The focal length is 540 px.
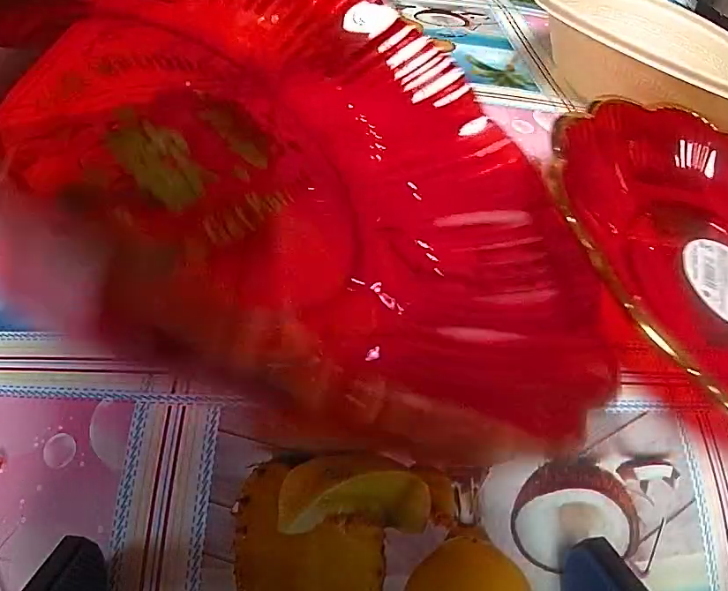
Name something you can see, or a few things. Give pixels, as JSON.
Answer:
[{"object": "beige bowl", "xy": [654, 48]}, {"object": "blurred red glass plate", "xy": [249, 212]}]

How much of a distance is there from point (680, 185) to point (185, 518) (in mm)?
217

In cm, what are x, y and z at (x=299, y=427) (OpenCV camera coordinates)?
(-1.5, 3.1, 12.5)

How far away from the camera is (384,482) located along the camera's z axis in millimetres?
119

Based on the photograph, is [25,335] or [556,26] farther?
[556,26]

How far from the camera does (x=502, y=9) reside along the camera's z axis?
33.5 centimetres

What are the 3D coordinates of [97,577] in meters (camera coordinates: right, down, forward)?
(-0.056, 0.057, 0.092)

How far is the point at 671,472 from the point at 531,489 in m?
0.043

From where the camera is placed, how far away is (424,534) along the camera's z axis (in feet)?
0.364

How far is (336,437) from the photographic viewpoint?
123mm

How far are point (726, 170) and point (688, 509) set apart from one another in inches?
6.14

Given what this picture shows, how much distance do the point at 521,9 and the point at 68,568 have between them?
0.406 meters

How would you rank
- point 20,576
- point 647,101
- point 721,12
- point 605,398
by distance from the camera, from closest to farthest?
point 20,576, point 605,398, point 647,101, point 721,12

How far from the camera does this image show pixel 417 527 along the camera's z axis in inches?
4.41

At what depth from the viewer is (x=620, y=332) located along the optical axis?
0.150m

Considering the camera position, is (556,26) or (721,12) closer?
(556,26)

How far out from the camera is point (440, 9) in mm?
322

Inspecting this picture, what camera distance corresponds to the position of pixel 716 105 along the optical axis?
0.193m
